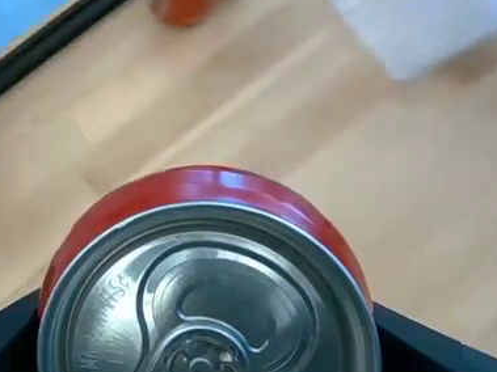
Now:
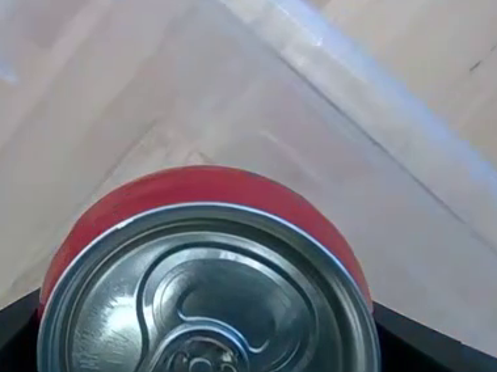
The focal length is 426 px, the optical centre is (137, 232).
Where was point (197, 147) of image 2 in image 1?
hidden
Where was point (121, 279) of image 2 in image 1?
moved
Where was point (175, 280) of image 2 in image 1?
moved
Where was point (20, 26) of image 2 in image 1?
[89, 184]
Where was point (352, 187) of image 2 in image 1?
hidden
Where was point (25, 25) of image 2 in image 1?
[93, 184]
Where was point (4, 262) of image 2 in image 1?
hidden
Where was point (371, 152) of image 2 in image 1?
hidden
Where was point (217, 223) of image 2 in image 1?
moved
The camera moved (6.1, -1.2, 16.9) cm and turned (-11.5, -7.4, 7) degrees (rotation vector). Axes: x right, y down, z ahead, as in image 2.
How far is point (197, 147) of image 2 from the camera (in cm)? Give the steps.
Same point in image 1: hidden, so can't triangulate
Depth by eye ≈ 23.0 cm
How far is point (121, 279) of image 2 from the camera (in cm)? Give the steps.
Same point in image 1: it moved, so can't triangulate
Depth by eye ≈ 7.8 cm
